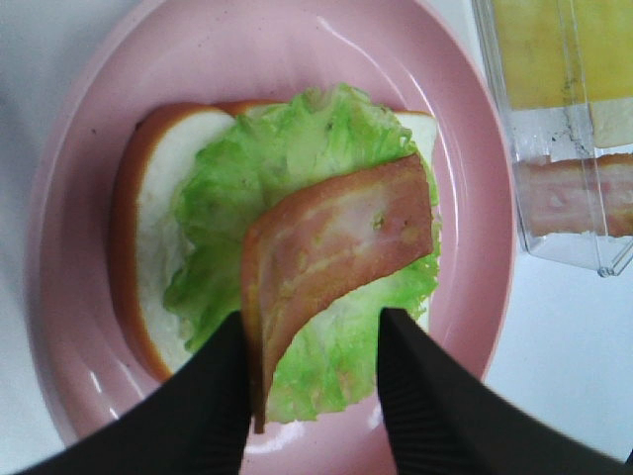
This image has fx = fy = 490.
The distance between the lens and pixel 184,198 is 14.3 centimeters.
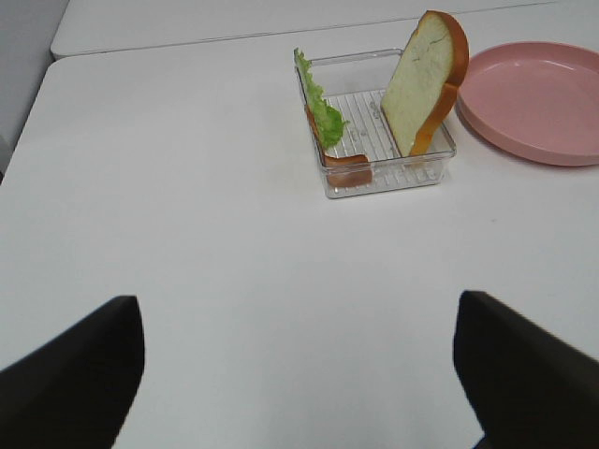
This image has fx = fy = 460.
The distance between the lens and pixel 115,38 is 70.5 centimeters.
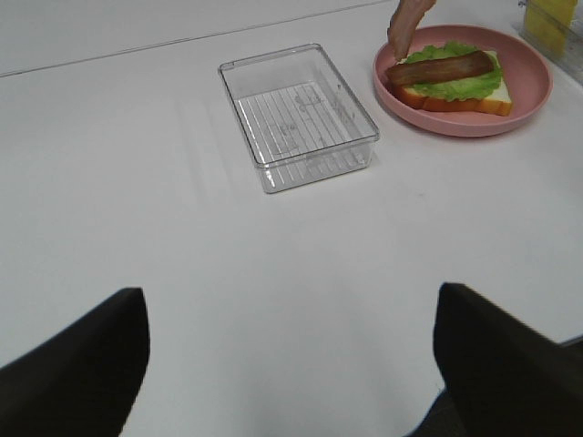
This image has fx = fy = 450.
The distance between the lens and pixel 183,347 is 37.1 centimeters.
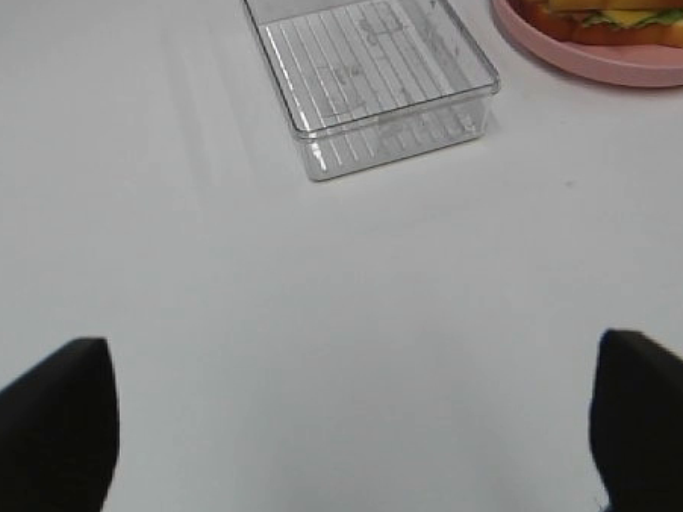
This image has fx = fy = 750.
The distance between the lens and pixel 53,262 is 44.8 centimeters.
